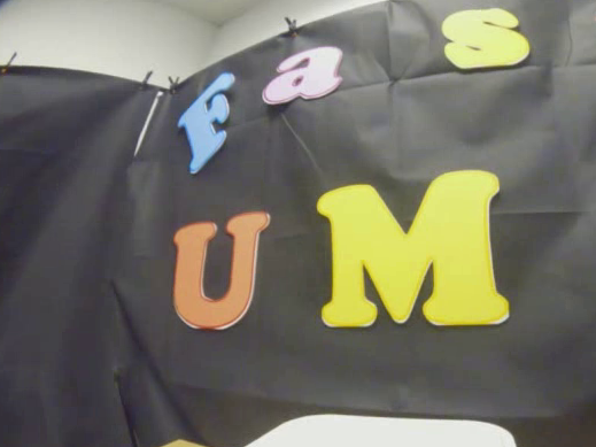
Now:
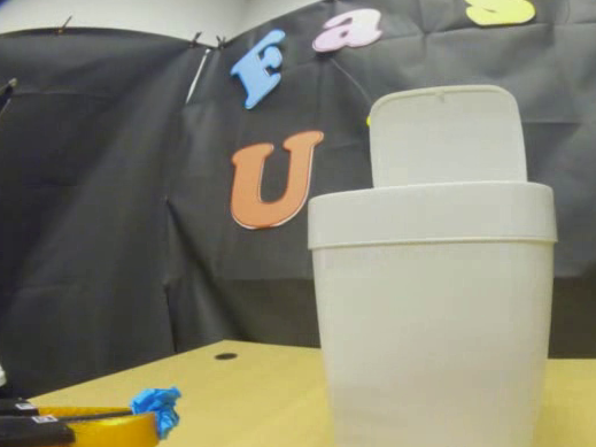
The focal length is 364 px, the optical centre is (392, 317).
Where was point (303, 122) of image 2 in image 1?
[249, 197]
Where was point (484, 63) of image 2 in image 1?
[462, 124]
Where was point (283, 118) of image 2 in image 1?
[228, 190]
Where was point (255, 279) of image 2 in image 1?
[203, 388]
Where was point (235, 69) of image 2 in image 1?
[182, 121]
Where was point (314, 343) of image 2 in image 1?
out of view
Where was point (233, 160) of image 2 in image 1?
[176, 239]
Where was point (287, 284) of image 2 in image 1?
[237, 396]
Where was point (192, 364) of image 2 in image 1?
out of view
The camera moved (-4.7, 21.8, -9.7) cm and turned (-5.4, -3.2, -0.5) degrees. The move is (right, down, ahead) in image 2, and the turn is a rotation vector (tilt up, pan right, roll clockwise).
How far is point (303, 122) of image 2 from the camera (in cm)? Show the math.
In image 1: (249, 197)
Lens distortion: too large to triangulate
Depth: about 83.0 cm
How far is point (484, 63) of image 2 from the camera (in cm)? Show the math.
In image 1: (462, 124)
Lens distortion: too large to triangulate
Depth: about 63.5 cm
